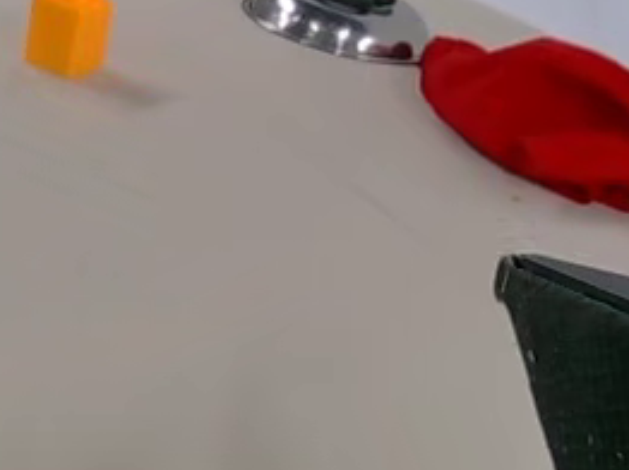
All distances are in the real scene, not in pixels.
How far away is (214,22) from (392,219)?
10.17 inches

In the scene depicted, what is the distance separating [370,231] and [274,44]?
250 millimetres

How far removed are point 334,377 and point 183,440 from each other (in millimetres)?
63

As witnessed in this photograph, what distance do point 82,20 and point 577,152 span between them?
0.848 feet

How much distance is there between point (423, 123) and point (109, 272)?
276 millimetres

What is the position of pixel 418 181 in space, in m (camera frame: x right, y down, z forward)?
(0.049, -0.027, 0.473)

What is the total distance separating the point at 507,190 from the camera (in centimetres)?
49.4

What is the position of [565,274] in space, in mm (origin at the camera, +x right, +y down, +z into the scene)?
(24, 4, 98)

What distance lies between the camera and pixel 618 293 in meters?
0.090

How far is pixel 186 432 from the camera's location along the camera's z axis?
0.264m

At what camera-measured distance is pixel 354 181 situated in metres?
0.452

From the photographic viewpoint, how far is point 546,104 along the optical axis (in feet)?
1.760

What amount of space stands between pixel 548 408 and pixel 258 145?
1.205ft

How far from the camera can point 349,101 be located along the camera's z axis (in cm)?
55.2

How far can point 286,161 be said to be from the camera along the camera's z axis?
0.451m

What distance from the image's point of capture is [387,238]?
1.340ft

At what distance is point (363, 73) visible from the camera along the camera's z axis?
61.4 centimetres

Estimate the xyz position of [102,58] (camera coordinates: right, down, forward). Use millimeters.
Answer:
(-113, -95, 495)
